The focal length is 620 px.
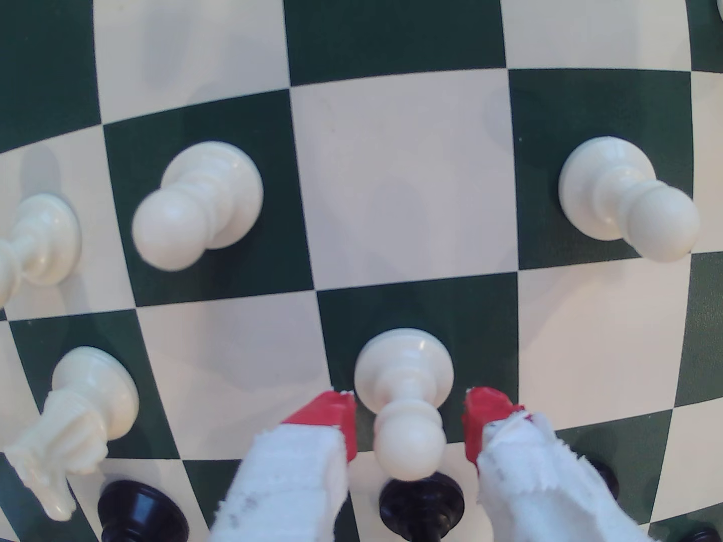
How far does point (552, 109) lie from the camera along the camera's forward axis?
0.337 ft

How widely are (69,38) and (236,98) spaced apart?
0.040m

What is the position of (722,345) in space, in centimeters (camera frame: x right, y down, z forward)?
(8.0, 1.7, 11.8)

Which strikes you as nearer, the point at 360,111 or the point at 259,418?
the point at 360,111

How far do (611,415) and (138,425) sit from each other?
4.14 inches

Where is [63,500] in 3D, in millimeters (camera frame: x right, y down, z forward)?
(-57, 42, 94)

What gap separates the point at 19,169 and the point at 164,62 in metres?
0.040

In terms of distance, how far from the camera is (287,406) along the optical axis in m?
0.124

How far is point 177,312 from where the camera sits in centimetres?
11.7

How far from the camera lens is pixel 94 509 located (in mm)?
137

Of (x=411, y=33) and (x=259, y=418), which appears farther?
(x=259, y=418)

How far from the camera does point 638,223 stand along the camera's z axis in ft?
0.273

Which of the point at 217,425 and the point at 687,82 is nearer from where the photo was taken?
the point at 687,82

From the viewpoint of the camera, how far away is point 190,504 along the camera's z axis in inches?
5.28

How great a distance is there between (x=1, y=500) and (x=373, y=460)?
4.62 inches

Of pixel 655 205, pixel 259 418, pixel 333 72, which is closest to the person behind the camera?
pixel 655 205

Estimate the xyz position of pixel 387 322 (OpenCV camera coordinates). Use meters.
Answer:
(0.005, 0.010, 0.117)

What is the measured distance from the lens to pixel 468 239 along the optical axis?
111 millimetres

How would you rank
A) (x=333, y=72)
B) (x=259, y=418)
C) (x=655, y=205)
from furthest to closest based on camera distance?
(x=259, y=418)
(x=333, y=72)
(x=655, y=205)

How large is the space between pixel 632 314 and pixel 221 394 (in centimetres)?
8.6

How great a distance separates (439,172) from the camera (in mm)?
107

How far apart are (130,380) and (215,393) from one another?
0.77 inches

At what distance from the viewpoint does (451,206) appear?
109 millimetres
